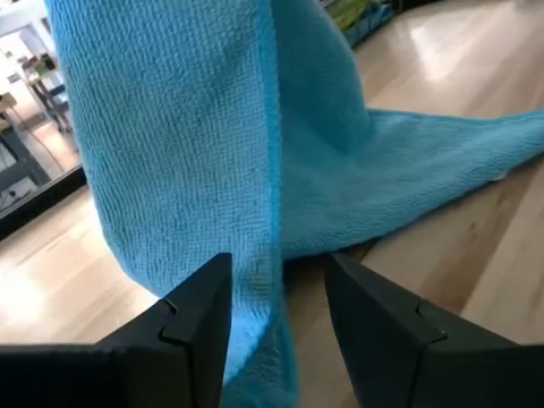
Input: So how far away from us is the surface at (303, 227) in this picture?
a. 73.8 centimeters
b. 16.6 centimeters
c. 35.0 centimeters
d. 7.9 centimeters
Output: b.
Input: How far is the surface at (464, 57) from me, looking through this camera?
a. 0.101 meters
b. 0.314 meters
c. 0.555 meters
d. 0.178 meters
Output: b.
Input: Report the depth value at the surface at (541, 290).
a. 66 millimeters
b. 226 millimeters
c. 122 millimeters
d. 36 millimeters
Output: c.
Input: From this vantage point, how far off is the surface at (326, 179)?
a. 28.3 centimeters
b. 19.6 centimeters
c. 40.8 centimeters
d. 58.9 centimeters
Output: b.
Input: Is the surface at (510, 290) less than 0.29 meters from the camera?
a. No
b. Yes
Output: b.
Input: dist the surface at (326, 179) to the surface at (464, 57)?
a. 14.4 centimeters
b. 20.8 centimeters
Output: b.
